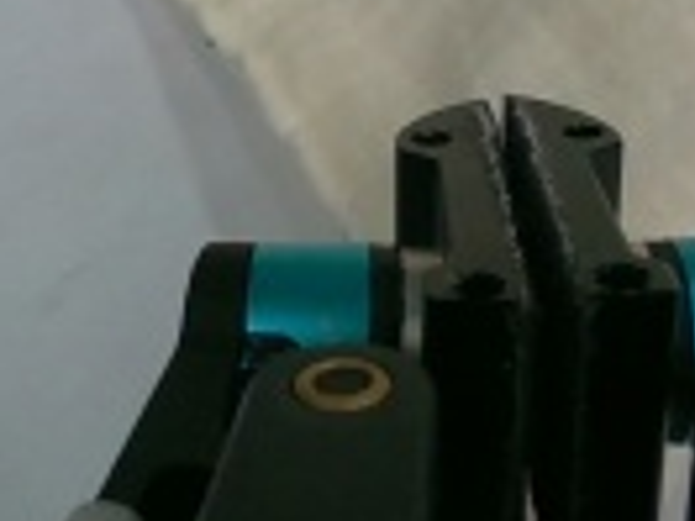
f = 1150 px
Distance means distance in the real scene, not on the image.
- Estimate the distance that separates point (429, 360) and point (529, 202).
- 21 mm
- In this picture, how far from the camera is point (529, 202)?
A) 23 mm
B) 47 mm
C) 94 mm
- C
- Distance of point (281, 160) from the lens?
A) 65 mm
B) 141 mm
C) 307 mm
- B
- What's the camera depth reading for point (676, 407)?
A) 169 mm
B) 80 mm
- B
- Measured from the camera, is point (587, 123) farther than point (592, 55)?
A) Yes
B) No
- B
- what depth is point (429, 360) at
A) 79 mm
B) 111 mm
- A
